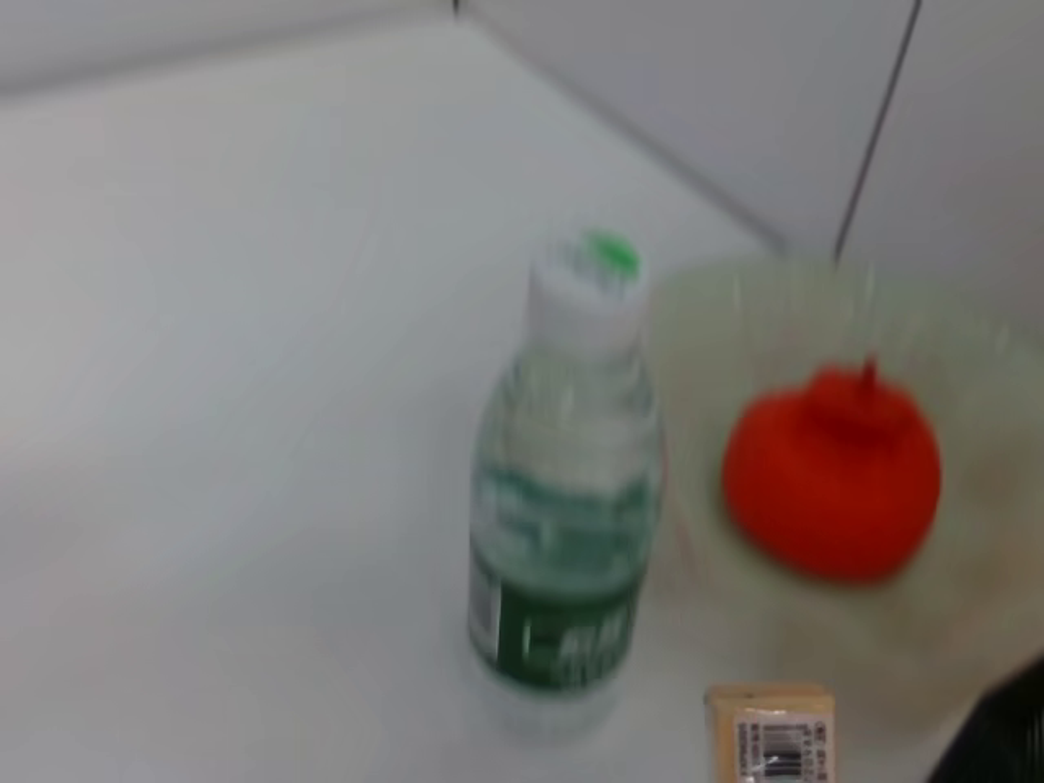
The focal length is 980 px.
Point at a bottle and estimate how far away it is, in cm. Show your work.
Pixel: (566, 473)
Edge pixels: (473, 478), (662, 487)
Span in the image = sqrt((662 - 473)**2 + (487 - 478)**2) = 189 px
Actual span ~ 5.6 cm
Distance from the camera = focal length * actual span / span in the image = 980 * 5.6 / 189 = 29.0 cm
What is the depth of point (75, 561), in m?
0.39
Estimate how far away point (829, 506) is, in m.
0.38
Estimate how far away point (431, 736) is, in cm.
34.8
